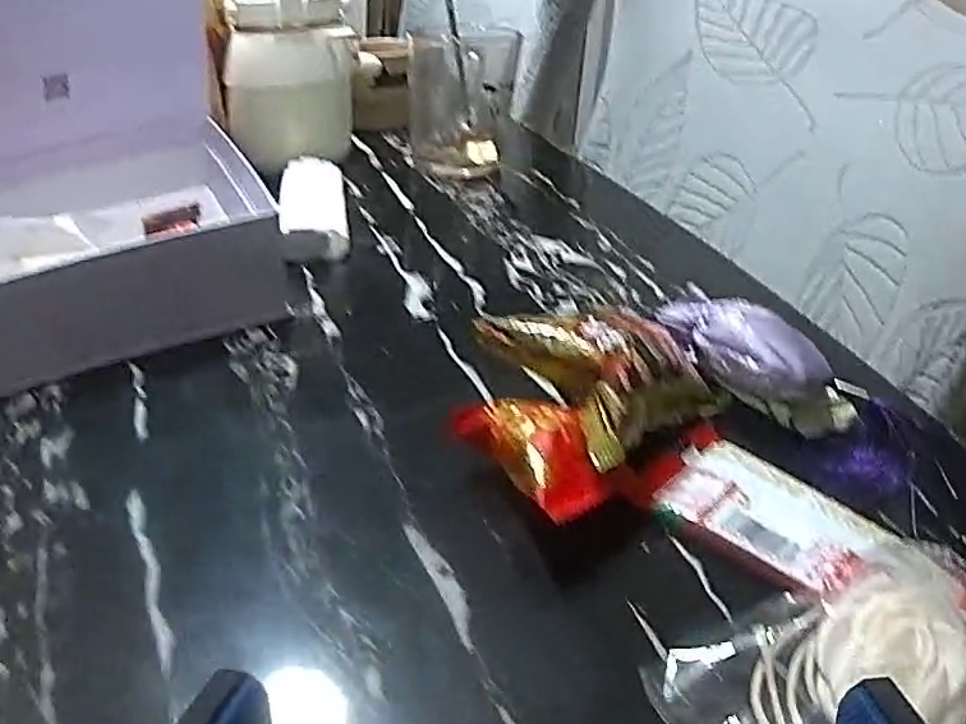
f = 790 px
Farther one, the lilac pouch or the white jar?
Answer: The white jar is farther.
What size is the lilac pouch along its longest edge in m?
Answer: About 0.065 m, I think.
